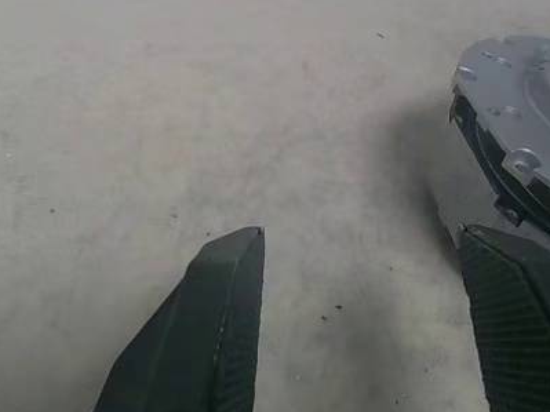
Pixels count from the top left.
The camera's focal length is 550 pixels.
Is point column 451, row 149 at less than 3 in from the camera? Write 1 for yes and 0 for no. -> 0
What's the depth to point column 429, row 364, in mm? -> The depth is 116 mm.
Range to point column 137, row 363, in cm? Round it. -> Roughly 7 cm from the viewpoint.
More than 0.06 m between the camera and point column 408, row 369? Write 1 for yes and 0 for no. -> 1
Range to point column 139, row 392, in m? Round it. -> Around 0.06 m.
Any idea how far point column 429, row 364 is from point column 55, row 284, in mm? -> I'd say 85 mm.
